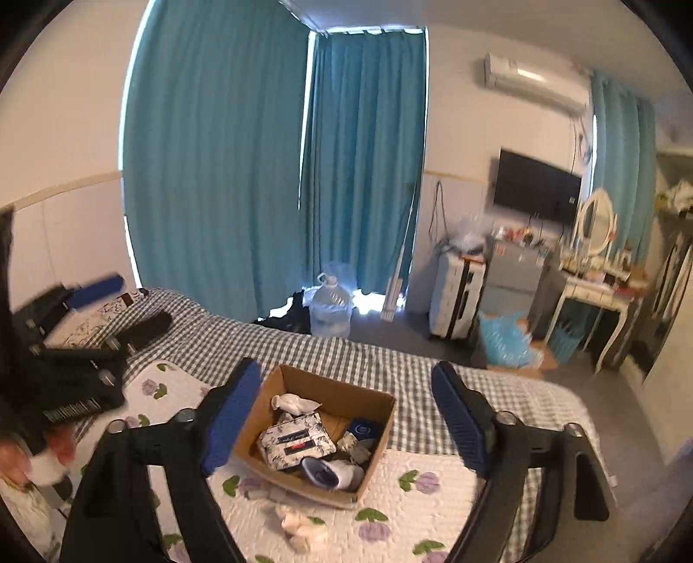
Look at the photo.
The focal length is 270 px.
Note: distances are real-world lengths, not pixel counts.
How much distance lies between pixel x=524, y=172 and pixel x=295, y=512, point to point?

214.9 centimetres

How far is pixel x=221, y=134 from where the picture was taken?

110.0 centimetres

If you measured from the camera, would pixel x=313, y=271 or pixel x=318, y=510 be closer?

Pixel x=318, y=510

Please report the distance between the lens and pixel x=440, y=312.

174.1 centimetres

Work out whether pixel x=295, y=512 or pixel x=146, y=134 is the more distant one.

Pixel x=146, y=134

